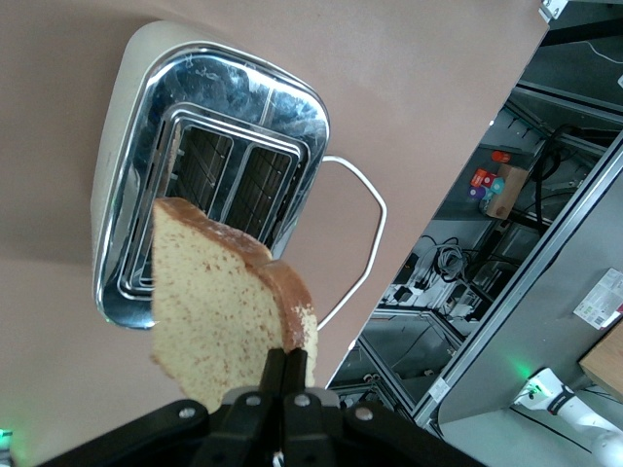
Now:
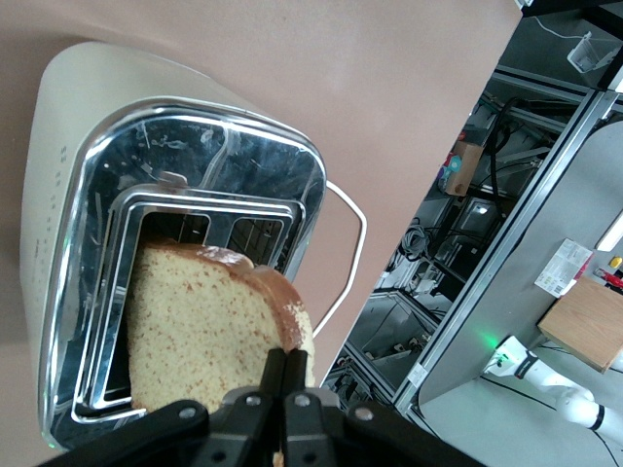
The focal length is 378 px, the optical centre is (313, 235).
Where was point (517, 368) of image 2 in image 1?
[550, 402]
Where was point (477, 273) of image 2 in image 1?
[506, 292]
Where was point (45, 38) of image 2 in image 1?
[132, 18]
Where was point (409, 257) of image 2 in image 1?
[444, 277]
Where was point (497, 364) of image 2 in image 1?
[529, 395]
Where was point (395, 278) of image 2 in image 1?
[429, 298]
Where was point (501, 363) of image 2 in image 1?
[533, 395]
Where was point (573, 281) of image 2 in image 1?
[616, 313]
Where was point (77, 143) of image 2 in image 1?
[145, 71]
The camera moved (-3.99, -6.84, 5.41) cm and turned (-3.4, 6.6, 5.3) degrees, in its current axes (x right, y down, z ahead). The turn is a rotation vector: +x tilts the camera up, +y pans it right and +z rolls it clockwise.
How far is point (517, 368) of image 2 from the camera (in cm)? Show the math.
Same point in image 1: (550, 402)
Lens distortion: small
With the camera's turn undone = (550, 402) rotated by (3.4, -6.6, -5.3) degrees = (501, 348)
Disparity in y = 348 - 368 = -20 px
Pixels from centre = 348 - 235 = 113 px
Depth = (focal length × move down - pixels from centre × move ahead) / disparity = (378 × (-6.84) - 113 × 5.41) / (-20) = (-2585.52 - 611.33) / (-20) = -3196.85 / (-20) = 159.8 cm
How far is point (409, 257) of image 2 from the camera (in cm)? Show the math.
Same point in image 1: (444, 277)
Lens distortion: small
With the camera's turn undone = (444, 277) rotated by (3.4, -6.6, -5.3) degrees = (399, 244)
Disparity in y = 244 - 257 = -13 px
Pixels from centre = 244 - 235 = 9 px
Depth = (focal length × move down - pixels from centre × move ahead) / disparity = (378 × (-6.84) - 9 × 5.41) / (-13) = (-2585.52 - 48.69) / (-13) = -2634.21 / (-13) = 202.6 cm
